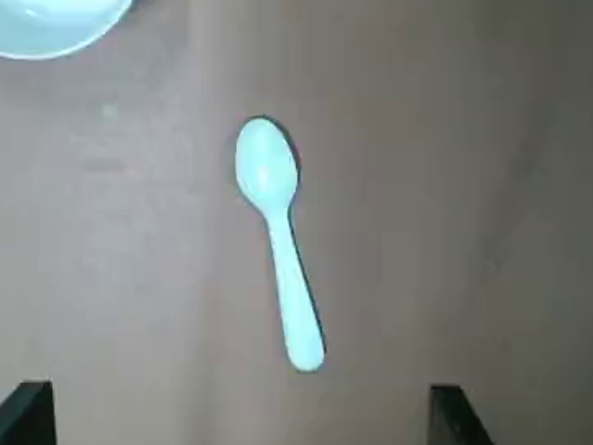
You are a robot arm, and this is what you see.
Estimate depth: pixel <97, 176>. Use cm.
35.8 centimetres
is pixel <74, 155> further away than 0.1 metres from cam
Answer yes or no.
Yes
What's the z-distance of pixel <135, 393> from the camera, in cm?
40.8 centimetres
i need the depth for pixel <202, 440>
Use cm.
42.2 centimetres
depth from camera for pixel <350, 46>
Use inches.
13.3 inches
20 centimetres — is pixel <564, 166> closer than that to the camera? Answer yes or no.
No
